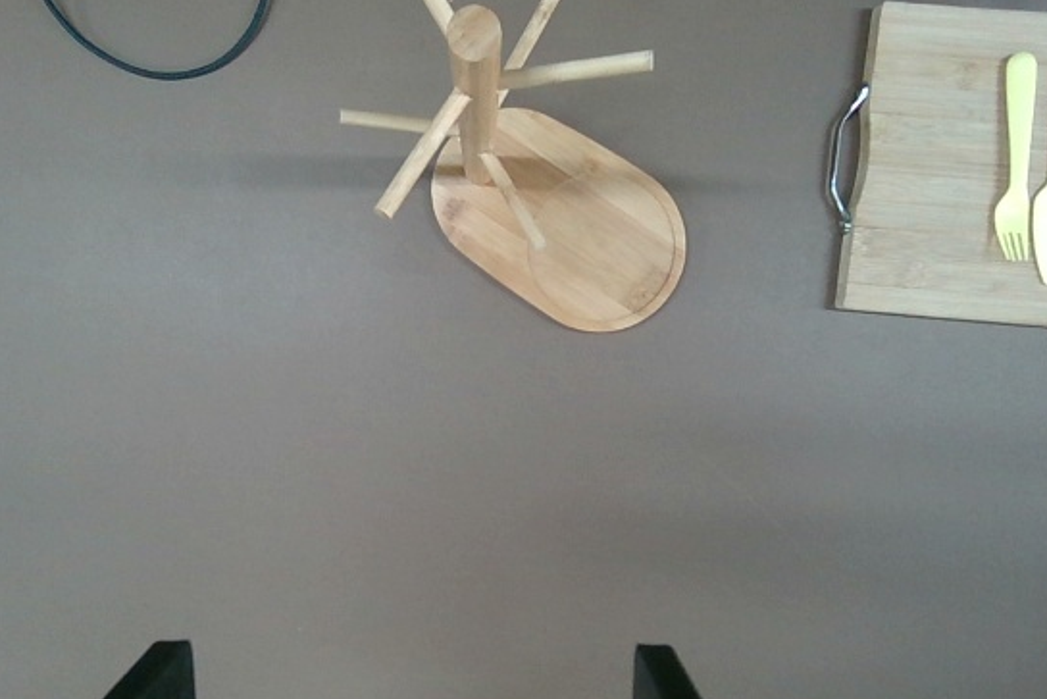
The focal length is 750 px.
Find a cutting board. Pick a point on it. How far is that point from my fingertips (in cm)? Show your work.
Where the fingertips would meet: pixel (413, 687), depth: about 16.4 cm
Cutting board: pixel (922, 257), depth: about 59.6 cm
Ahead = object depth - fingertip depth = 59.6 - 16.4 = 43.2 cm
Right of the fingertips: about 38.3 cm
Down from the fingertips: about -18.1 cm
Straight-line distance = sqrt(ahead^2 + right^2 + down^2) = sqrt(43.2^2 + 38.3^2 + (-18.1)^2) = 60.5 cm
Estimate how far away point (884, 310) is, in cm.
60.3
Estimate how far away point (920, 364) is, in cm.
61.9
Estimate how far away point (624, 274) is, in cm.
60.9
